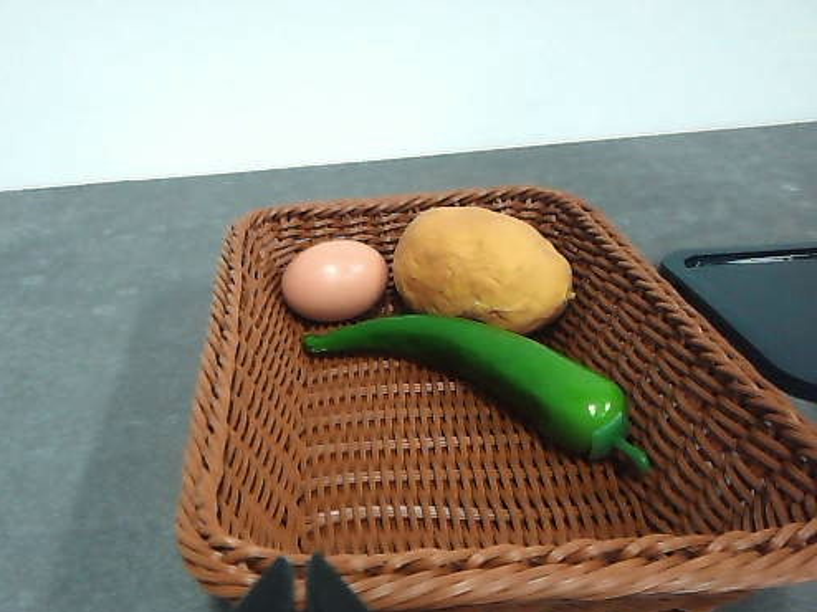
Prompt: Hit the green pepper located at (579, 409) from its right side, as seen in the image: would it move toward the picture's middle?
A) no
B) yes
Response: B) yes

Prompt: Suppose someone mistakenly exchanged the positions of the pale pink egg-like fruit located at (333, 282) and the green pepper located at (579, 409). Would the green pepper located at (579, 409) end up on the left or right of the pale pink egg-like fruit located at (333, 282) from this camera's view?
A) right
B) left
Response: B) left

